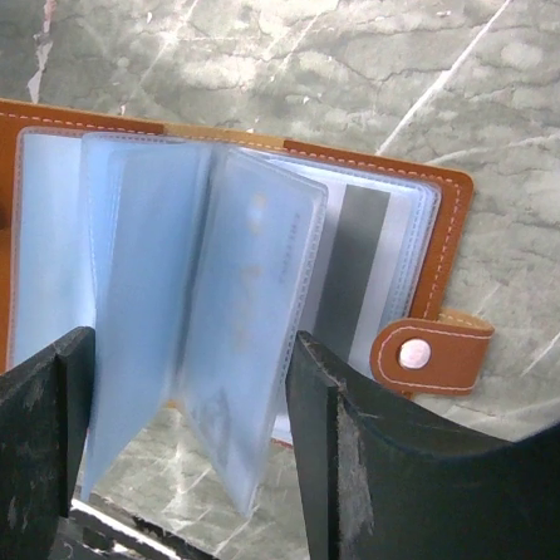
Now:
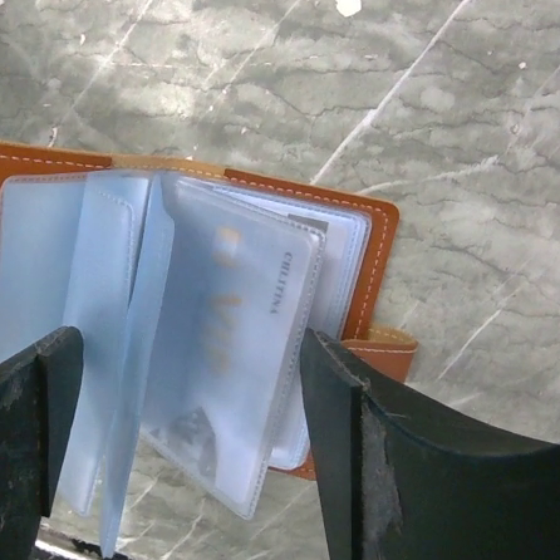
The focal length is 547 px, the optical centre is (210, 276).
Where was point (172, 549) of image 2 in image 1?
[229, 537]
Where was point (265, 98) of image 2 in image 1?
[328, 65]
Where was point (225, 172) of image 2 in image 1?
[284, 144]
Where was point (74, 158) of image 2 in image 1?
[126, 124]
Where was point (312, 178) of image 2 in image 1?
[377, 148]
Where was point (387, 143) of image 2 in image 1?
[462, 107]
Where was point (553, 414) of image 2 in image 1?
out of view
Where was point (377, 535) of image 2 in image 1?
on the gripper
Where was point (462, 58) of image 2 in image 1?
[552, 6]
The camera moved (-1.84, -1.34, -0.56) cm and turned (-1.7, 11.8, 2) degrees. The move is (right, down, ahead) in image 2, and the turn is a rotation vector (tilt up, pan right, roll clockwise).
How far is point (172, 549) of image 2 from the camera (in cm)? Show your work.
Match in image 1: (229, 537)
Lens distortion: small
Corrected for the turn = (229, 537) rotated by (1.7, -11.8, -2) degrees = (125, 522)
Disparity in x = 125 - 172 = -47 px
Pixels from centre = 125 - 210 = -85 px
Depth = (focal length * move right - pixels from centre * move ahead) / disparity = (547 * (-1.84) - (-85) * (-0.56)) / (-47) = (-1006.48 - 47.6) / (-47) = -1054.08 / (-47) = 22.4 cm
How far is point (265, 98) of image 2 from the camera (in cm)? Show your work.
Match in image 1: (328, 65)
Lens distortion: small
Corrected for the turn = (328, 65) rotated by (1.7, -11.8, -2) degrees = (207, 49)
Disparity in x = 207 - 265 = -58 px
Pixels from centre = 207 - 210 = -3 px
Depth = (focal length * move right - pixels from centre * move ahead) / disparity = (547 * (-1.84) - (-3) * (-0.56)) / (-58) = (-1006.48 - 1.68) / (-58) = -1008.16 / (-58) = 17.4 cm
